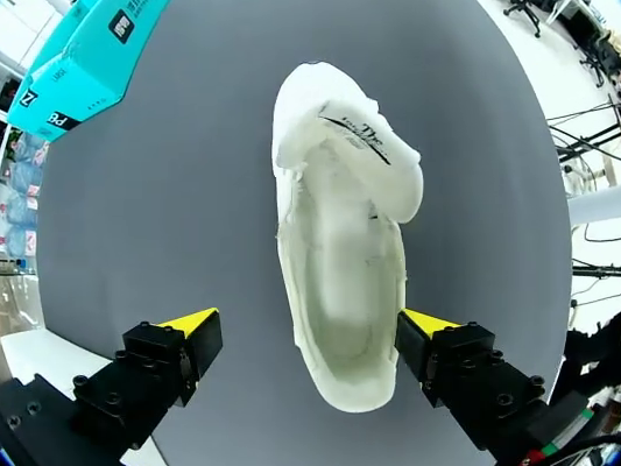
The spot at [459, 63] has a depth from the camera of 238 mm.
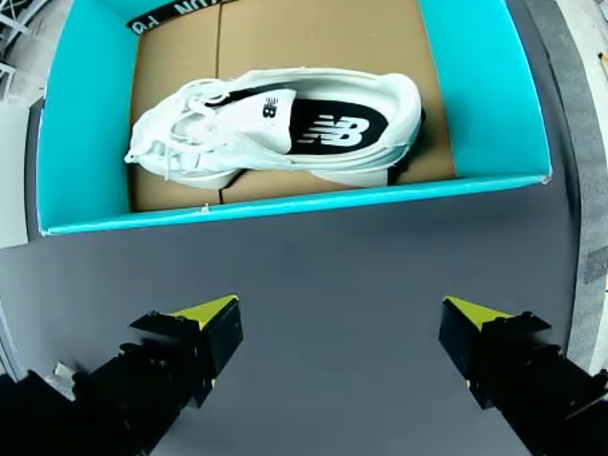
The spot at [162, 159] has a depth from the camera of 228 mm.
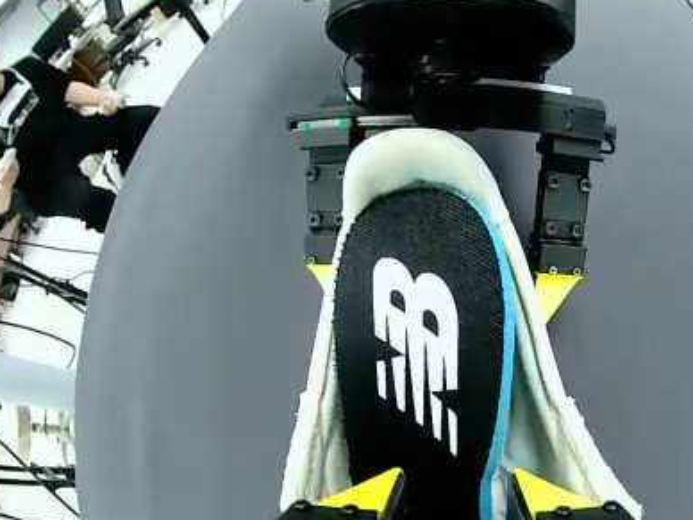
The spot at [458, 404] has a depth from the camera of 91 mm.
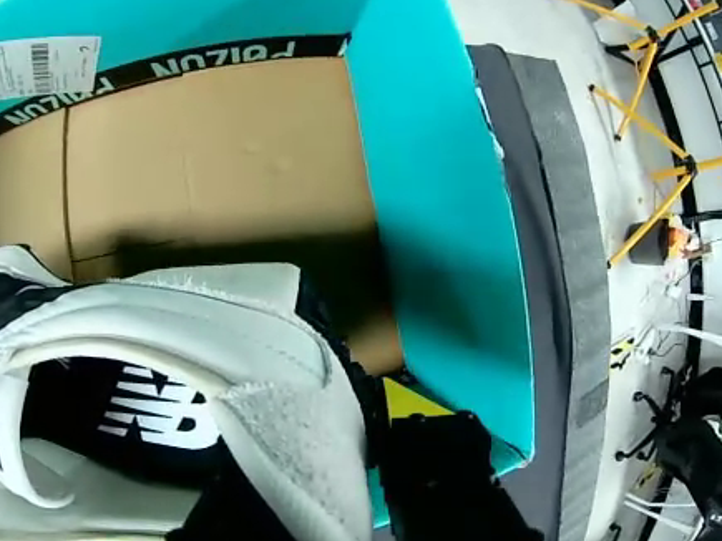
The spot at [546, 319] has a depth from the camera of 323 mm.
